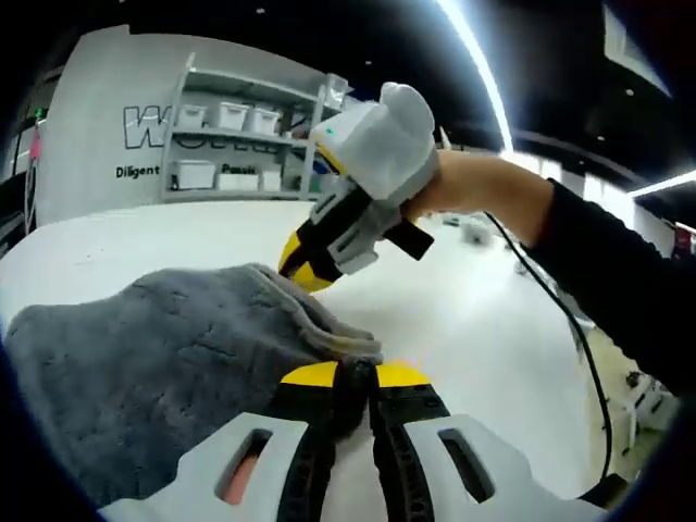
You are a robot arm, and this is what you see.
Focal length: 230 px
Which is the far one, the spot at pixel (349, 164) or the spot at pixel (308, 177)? the spot at pixel (308, 177)
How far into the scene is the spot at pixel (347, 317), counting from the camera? 9.4 inches
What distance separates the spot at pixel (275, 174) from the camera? 99.7 inches
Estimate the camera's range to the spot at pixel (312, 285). 9.0 inches
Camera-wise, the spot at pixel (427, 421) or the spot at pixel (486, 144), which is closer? the spot at pixel (427, 421)
